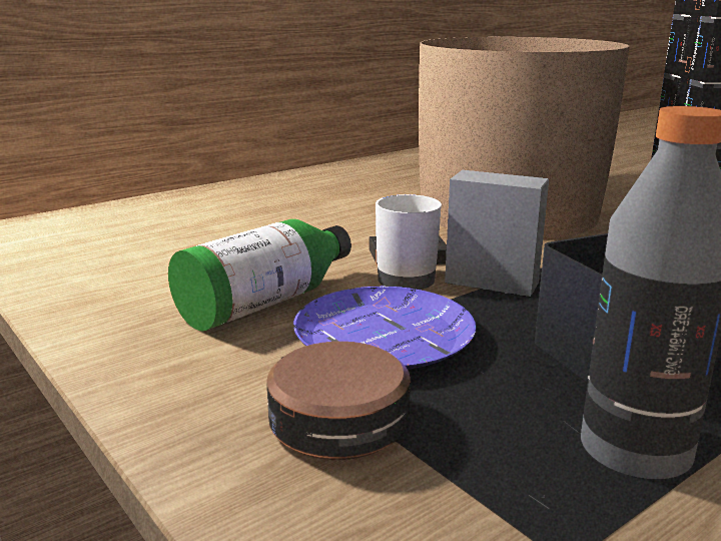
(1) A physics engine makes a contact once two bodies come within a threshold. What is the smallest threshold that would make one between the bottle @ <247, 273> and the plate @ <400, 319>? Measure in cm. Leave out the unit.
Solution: 2.0
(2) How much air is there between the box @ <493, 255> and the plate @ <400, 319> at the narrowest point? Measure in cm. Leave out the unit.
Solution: 5.5
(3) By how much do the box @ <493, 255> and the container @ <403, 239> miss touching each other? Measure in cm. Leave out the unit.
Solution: 0.7
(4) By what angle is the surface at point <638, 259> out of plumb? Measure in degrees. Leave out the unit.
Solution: 0
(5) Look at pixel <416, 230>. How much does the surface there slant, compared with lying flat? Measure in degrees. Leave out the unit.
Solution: 88
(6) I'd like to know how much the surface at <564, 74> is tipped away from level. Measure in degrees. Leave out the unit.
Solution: 90
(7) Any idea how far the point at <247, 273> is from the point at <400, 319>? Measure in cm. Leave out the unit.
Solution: 12.4
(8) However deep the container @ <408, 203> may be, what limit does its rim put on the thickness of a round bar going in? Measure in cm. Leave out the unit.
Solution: 5.3
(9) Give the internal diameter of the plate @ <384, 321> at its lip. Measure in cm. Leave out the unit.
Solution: 13.2
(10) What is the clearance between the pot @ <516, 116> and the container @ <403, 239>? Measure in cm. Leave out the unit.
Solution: 11.4
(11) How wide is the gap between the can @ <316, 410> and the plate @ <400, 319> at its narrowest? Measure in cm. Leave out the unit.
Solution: 0.5
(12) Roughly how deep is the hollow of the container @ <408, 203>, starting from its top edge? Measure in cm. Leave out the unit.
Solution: 7.0
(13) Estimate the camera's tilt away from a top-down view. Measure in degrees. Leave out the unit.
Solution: 68
